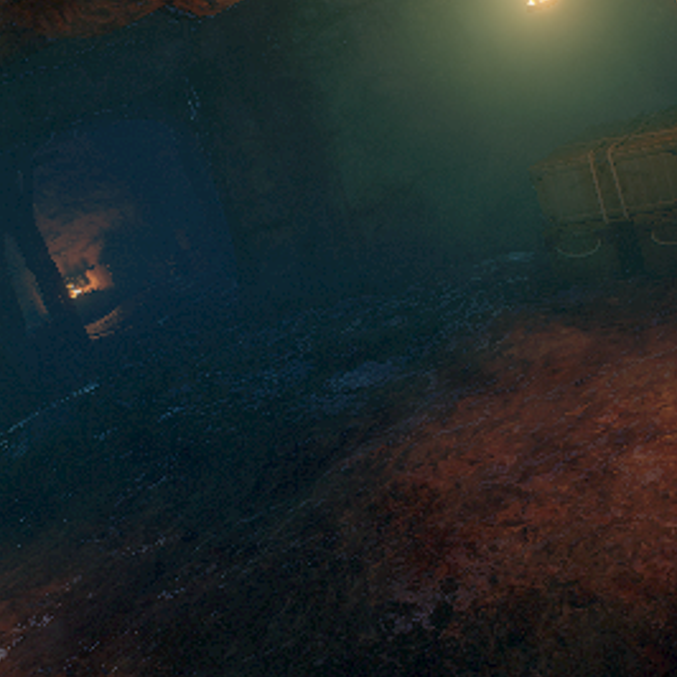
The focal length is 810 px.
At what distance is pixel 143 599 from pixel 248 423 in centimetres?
309

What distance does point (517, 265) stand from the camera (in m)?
12.7

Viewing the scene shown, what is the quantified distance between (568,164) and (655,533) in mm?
5873

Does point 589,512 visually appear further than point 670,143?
No

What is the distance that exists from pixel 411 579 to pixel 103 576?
3.32 meters

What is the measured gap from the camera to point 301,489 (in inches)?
315

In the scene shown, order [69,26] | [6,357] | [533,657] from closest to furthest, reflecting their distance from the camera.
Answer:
[533,657], [69,26], [6,357]

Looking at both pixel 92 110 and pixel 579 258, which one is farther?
pixel 92 110

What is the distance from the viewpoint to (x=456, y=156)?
48.0ft

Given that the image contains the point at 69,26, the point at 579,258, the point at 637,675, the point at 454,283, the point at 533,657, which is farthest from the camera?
the point at 454,283

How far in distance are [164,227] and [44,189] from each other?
338 centimetres

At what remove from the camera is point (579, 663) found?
4776mm

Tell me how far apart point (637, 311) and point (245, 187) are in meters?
7.40

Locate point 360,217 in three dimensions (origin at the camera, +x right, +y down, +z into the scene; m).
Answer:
(0.40, -2.17, 14.56)

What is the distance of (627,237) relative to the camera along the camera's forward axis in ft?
34.9

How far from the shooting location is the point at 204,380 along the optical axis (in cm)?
1285

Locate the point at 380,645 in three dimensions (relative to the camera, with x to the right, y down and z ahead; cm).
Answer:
(29, 205, 546)

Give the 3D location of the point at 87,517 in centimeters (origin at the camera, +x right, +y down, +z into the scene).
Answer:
(-277, 199, 910)

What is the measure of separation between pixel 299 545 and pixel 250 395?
15.0 ft

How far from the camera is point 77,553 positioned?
331 inches

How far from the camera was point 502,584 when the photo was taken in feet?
18.4

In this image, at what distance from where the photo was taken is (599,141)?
410 inches

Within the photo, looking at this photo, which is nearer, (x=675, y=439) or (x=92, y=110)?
(x=675, y=439)
